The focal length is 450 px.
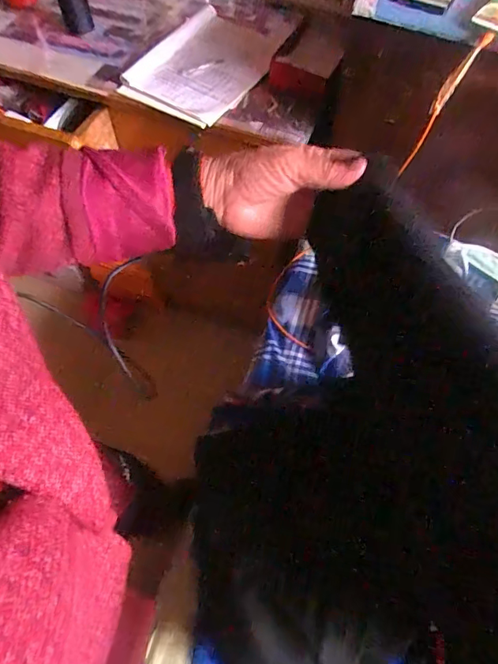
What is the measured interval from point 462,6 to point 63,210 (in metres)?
0.60

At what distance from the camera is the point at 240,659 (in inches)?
21.50

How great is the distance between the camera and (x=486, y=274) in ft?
2.71

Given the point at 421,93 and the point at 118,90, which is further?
the point at 118,90

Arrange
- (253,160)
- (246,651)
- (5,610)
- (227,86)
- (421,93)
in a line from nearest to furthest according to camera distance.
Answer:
(5,610) → (253,160) → (246,651) → (421,93) → (227,86)

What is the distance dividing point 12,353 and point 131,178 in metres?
0.21

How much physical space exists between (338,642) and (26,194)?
22.61 inches

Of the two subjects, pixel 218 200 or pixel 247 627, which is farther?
pixel 247 627

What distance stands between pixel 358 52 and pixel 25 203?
0.58m

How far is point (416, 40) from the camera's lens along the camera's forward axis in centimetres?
61.7

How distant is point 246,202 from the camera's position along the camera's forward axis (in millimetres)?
346

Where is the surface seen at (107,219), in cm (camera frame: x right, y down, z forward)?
(-10.5, -8.4, 34.7)

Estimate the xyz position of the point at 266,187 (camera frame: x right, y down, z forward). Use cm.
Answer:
(1.4, -10.8, 33.8)

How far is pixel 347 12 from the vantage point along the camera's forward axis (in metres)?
0.63

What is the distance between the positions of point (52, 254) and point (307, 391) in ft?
1.55

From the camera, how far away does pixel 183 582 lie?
61.9 cm

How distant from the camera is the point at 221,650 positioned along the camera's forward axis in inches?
21.96

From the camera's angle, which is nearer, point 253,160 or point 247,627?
point 253,160

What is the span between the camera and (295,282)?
2.869 feet

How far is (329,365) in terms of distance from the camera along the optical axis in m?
0.75

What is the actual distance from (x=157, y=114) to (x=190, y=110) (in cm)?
7.6

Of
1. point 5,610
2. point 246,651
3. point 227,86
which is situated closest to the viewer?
point 5,610

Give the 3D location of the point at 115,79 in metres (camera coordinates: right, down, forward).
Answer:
(-0.240, -0.458, 0.839)
